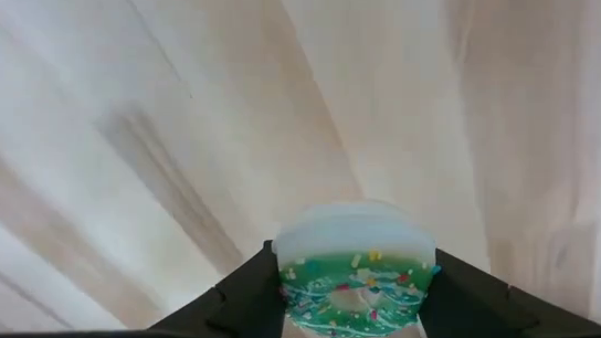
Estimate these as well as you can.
Question: 20 millimeters of clearance, enough for the green donut near 391,277? (yes/no)
Answer: no

Question: what depth is the green donut near 391,277 at
Answer: 84 millimeters

